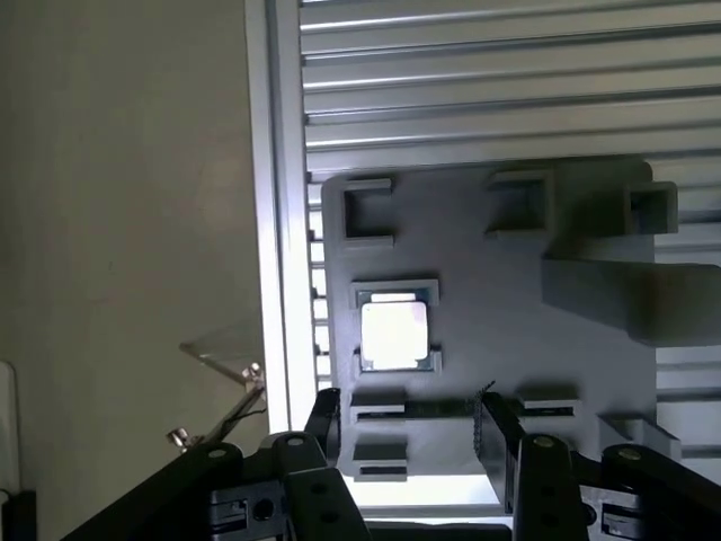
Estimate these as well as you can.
**Question:** distance camera the cpu at (393, 335)
**Answer:** 283 millimeters

**Question:** When you look at this photo, can you tell me which of the two, the spot at (496, 34) or the spot at (36, 355), is positioned farther away from the camera that took it?
**Answer:** the spot at (36, 355)

**Question:** What's the distance to the spot at (157, 185) from the camera position?
**Answer:** 1188 millimeters

